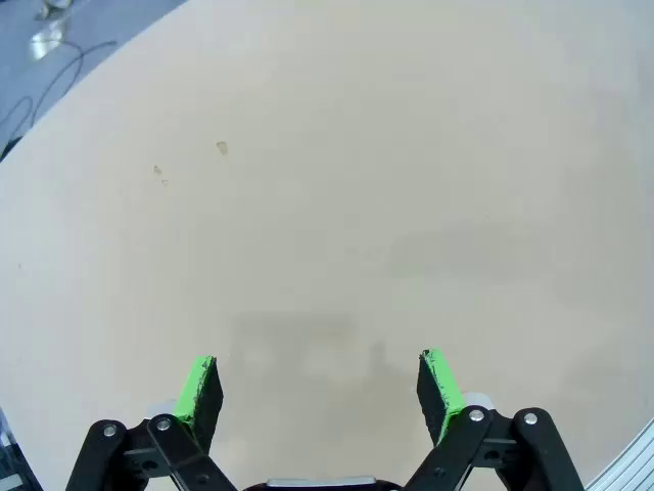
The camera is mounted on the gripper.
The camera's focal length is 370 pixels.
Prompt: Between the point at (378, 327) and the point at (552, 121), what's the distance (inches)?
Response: 9.0 inches or so.

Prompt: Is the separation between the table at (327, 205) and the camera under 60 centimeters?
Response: Yes

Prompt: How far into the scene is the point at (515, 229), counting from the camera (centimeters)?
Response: Depth: 24.5 centimeters.

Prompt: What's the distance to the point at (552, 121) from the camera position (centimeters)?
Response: 26.0 centimeters.

